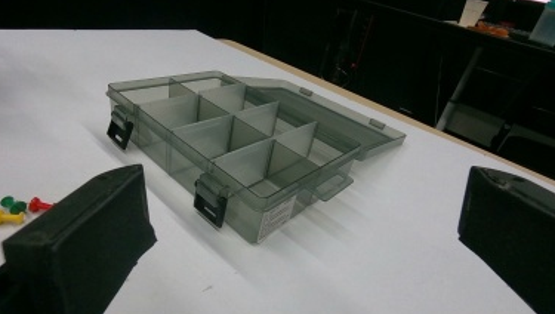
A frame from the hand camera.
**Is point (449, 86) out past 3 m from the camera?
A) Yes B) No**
B

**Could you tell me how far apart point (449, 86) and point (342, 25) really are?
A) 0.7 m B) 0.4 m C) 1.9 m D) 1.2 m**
A

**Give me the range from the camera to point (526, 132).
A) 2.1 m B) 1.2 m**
B

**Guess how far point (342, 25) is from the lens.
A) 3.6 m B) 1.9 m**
B

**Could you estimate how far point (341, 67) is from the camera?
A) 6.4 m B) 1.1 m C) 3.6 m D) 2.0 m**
D

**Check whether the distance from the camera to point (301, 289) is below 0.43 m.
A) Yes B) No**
A

